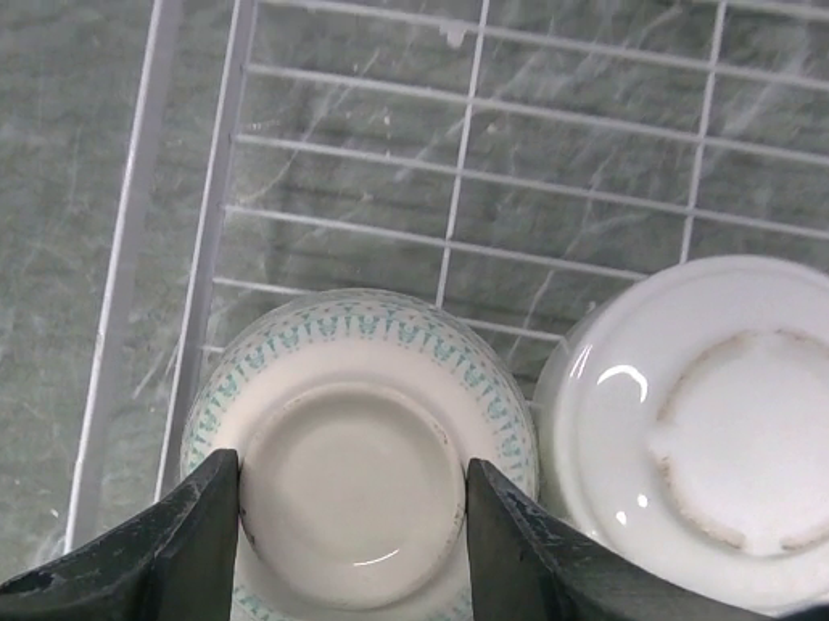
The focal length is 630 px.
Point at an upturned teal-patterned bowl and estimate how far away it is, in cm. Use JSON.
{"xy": [354, 533], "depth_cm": 14.6}
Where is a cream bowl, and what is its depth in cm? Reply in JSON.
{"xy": [744, 435], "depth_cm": 16.9}
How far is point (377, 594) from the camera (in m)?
0.144
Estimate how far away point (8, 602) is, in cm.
6.4
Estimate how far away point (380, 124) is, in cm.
27.4
